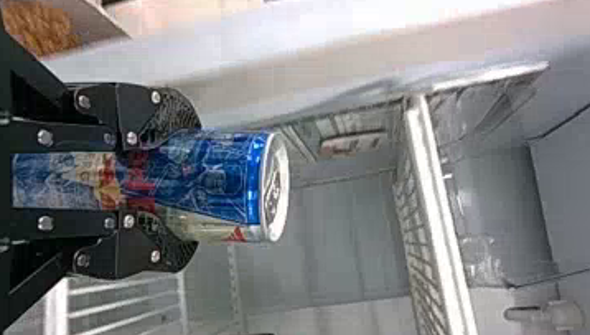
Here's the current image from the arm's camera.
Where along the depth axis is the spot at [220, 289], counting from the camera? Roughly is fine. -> about 559 mm
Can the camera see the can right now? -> yes
